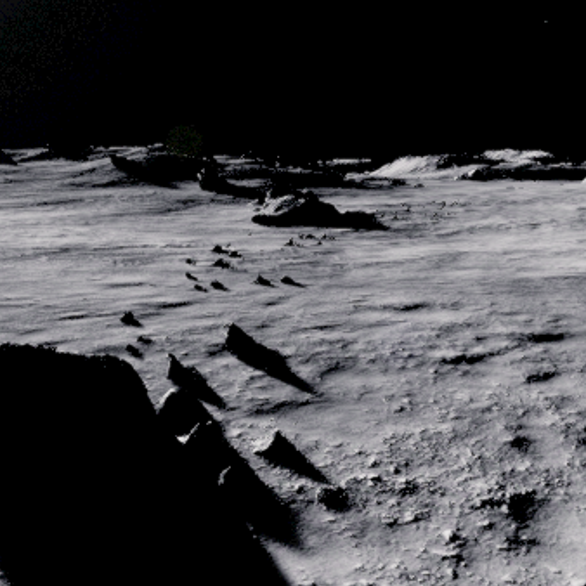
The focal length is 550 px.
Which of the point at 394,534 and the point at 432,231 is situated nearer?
the point at 394,534

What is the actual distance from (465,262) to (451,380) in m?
11.6

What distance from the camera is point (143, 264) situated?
1920cm

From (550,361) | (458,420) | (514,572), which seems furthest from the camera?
(550,361)

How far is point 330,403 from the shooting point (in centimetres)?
762

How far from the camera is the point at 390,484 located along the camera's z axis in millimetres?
5650

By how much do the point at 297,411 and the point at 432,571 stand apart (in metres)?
3.11

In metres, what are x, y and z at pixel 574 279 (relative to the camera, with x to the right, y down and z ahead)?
(7.95, -0.46, 15.99)

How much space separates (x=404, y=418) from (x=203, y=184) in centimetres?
6396

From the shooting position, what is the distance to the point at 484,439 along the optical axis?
6619 mm

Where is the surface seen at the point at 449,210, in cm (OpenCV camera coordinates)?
(1210, -657, 4282)

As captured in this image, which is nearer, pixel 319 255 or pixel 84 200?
pixel 319 255

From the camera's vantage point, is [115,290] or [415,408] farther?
[115,290]

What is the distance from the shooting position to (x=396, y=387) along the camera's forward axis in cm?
816

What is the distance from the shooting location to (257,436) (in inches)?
262

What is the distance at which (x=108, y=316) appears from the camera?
12.1m

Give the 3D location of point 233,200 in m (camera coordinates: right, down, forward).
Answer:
(-6.51, -10.24, 58.93)

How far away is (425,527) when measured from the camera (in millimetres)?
4974

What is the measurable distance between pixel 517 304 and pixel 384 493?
354 inches

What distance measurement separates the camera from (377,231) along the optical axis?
105 ft

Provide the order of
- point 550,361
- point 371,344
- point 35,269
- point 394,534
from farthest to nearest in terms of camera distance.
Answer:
point 35,269
point 371,344
point 550,361
point 394,534

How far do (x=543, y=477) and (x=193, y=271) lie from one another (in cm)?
1345

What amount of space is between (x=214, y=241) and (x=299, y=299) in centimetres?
1352
